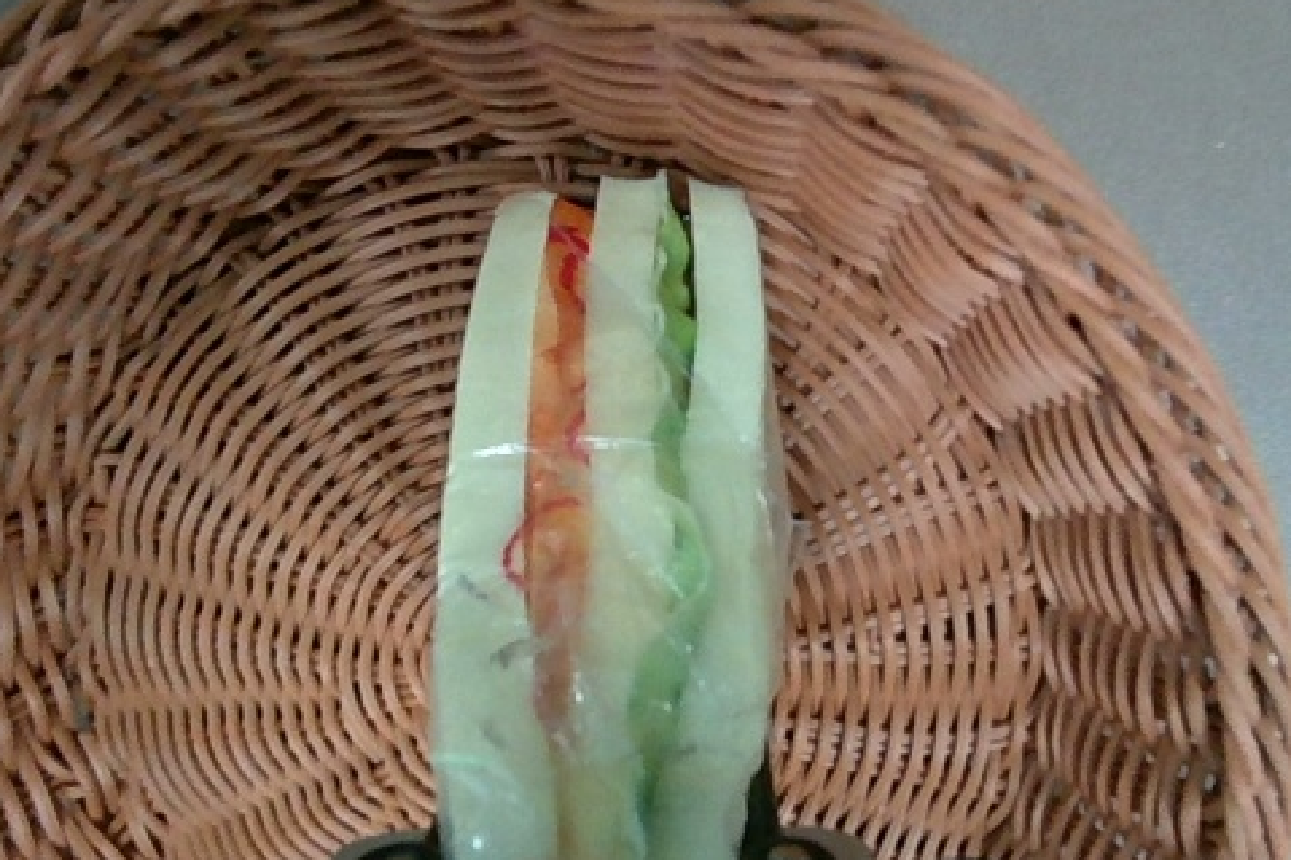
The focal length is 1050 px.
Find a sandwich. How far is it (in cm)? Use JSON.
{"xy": [614, 568], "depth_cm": 14.8}
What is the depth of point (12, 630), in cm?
22.9
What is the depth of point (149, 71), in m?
0.179
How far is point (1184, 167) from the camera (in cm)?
21.1
